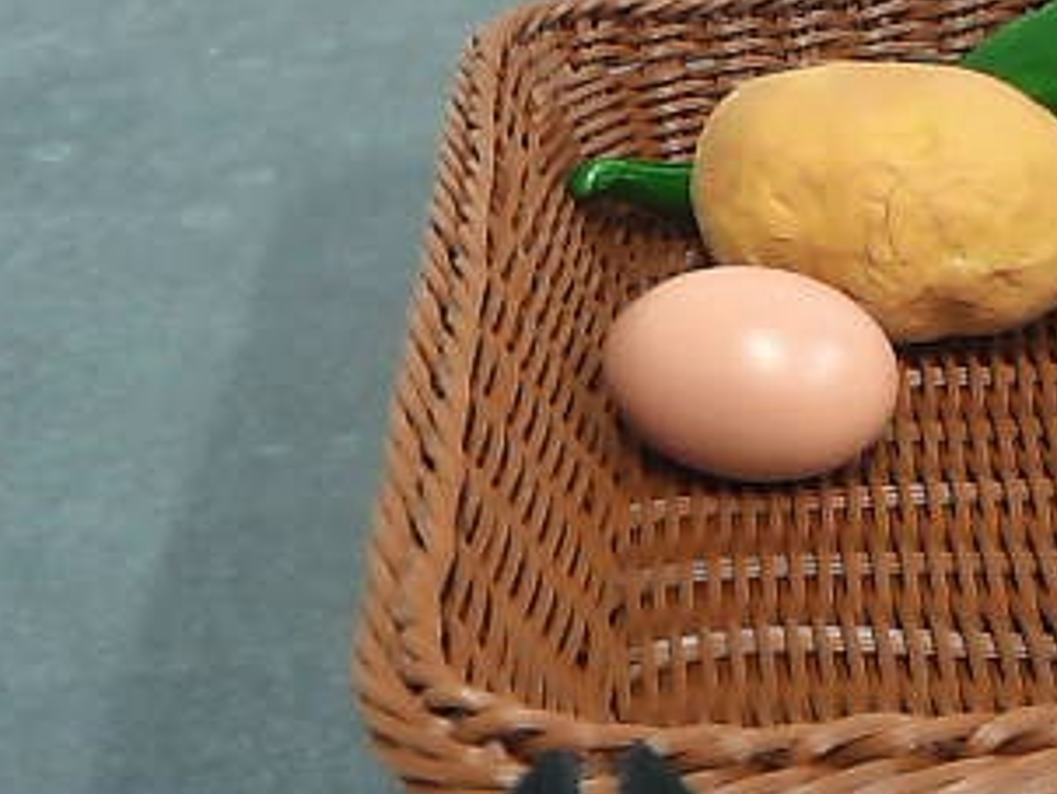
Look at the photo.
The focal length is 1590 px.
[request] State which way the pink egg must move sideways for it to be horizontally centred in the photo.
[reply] left
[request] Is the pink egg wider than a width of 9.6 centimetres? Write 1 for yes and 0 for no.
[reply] 0
